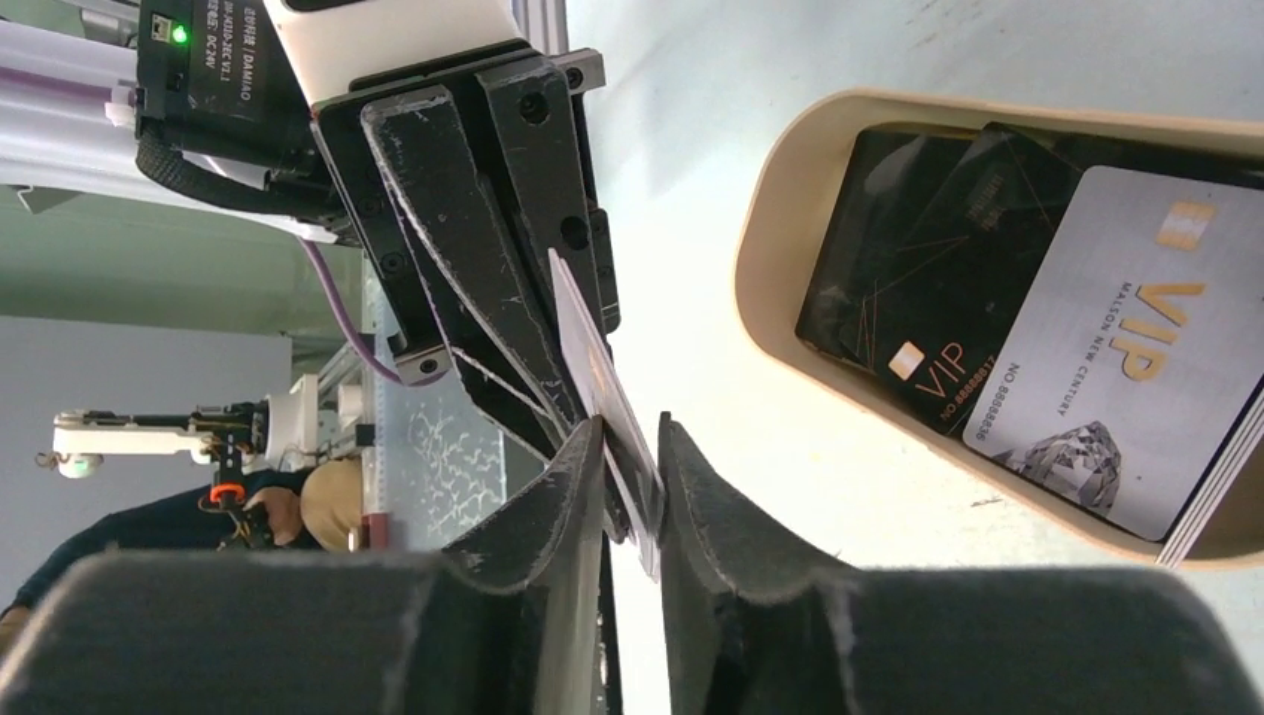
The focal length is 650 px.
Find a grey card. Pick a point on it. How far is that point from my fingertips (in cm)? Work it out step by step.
Where the fingertips would meet: at (630, 431), depth ≈ 14.9 cm
Grey card: at (1130, 364), depth ≈ 16.4 cm
Ahead = object depth − fingertip depth = 16.4 − 14.9 = 1.5 cm
Right of the fingertips ≈ 12.9 cm
Down from the fingertips ≈ -1.5 cm
Straight-line distance = √(ahead² + right² + down²) = √(1.5² + 12.9² + (-1.5)²) = 13.1 cm
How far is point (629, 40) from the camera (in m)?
0.417
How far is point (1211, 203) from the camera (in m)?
0.153
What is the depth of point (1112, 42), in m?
0.198
